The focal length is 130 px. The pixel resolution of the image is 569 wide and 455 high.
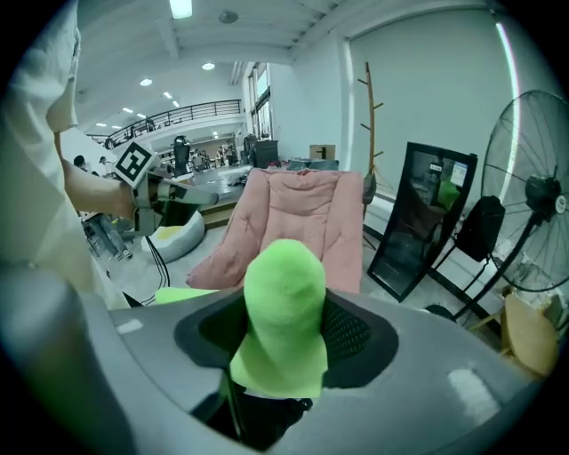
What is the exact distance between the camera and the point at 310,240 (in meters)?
0.682

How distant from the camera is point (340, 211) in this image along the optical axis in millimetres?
578

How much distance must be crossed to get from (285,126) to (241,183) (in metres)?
1.532

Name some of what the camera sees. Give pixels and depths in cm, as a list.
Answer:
- pillow (282,307): 7.9 cm

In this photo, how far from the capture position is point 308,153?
2112 mm

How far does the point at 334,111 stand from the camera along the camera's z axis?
4.407 ft

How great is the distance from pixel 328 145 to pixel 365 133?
50.7cm

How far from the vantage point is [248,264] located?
2.110ft

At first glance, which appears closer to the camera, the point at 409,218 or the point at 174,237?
the point at 409,218

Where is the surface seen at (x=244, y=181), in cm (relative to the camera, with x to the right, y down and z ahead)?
(-77.1, -83.5, 253.0)

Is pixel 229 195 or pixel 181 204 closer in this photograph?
pixel 181 204

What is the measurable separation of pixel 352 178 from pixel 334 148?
1.299 metres

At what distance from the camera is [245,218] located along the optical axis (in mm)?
685

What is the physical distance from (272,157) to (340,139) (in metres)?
1.474

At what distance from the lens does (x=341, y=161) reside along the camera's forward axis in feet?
5.221

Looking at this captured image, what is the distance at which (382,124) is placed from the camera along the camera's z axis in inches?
41.44

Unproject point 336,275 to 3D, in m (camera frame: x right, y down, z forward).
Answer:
(0.185, 0.181, 0.440)

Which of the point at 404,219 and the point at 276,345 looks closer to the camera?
the point at 276,345
